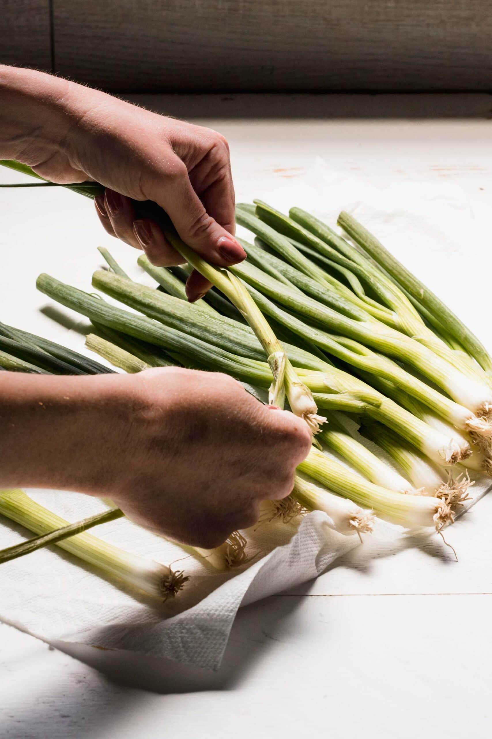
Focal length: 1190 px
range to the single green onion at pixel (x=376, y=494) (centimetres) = 56.2
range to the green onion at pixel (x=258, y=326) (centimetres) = 56.0
